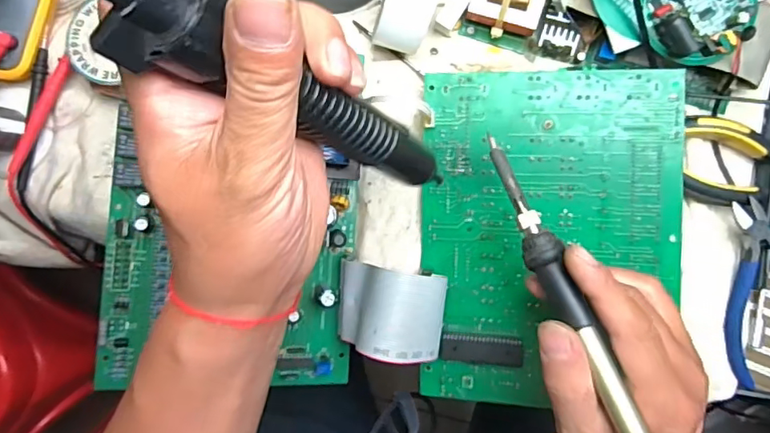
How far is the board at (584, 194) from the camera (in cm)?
33.8
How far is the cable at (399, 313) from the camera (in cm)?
33.0
